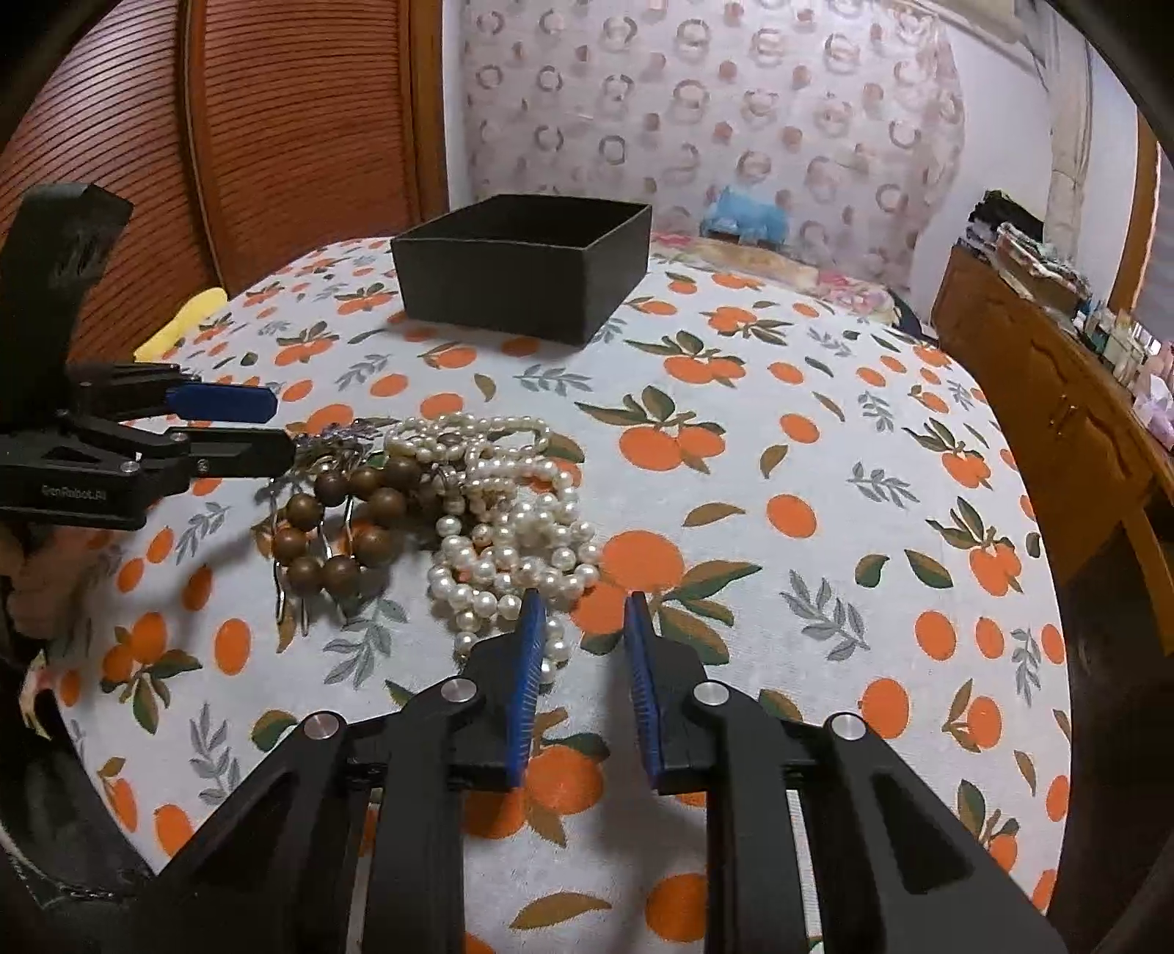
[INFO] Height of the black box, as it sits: 56 mm
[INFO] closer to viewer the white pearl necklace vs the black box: the white pearl necklace
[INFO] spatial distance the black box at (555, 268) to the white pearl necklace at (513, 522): 135 mm
